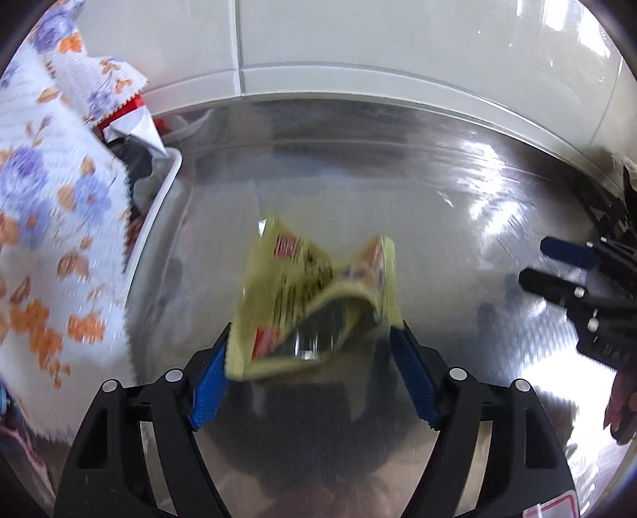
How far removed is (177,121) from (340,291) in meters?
0.243

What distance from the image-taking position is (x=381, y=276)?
0.321 ft

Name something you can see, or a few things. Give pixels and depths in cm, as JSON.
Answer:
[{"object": "shiny steel desk", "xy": [398, 179], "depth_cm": 19.8}, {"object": "crumpled yellow-green snack wrapper", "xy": [313, 294], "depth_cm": 10.0}, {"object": "white bin", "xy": [159, 199], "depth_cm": 14.8}]

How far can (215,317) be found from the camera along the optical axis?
0.126 m

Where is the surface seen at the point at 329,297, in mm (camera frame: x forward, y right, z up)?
(90, 5, -13)

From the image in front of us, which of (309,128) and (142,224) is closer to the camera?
(142,224)

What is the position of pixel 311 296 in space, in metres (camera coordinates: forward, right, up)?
(0.100, -0.002, -0.014)

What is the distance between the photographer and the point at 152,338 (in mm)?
115

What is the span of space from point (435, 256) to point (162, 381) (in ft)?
0.557

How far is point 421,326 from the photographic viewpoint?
0.420 ft

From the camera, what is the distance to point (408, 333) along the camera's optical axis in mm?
97

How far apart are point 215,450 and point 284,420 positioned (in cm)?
4.0

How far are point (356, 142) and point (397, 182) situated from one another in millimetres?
70

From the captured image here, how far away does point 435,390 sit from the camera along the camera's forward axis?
0.219ft

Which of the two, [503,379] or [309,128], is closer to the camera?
[503,379]

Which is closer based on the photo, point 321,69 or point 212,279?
point 212,279

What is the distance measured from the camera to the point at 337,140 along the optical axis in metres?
0.228

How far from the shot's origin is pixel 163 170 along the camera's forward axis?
0.540 feet
